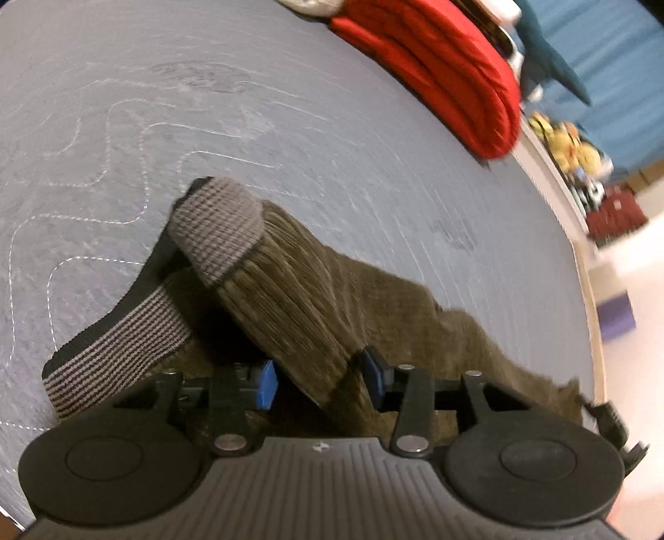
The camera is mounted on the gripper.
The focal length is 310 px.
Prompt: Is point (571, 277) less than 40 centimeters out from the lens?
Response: no

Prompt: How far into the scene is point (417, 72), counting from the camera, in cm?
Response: 59.4 centimeters

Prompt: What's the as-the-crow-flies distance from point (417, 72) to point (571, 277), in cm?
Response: 99.8 centimeters

